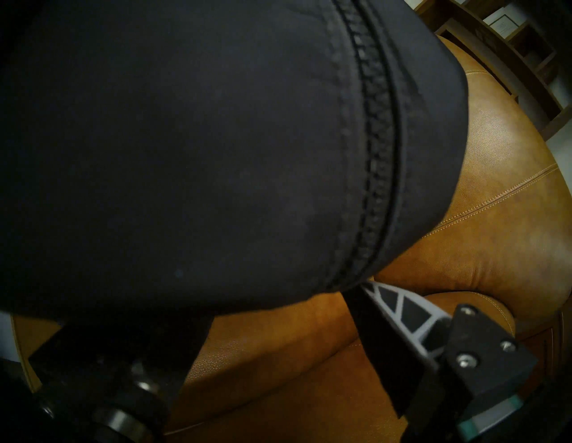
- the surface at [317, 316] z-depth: 0.270m
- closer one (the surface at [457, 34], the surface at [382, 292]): the surface at [382, 292]
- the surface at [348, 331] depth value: 0.292m
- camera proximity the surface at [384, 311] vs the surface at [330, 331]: the surface at [384, 311]
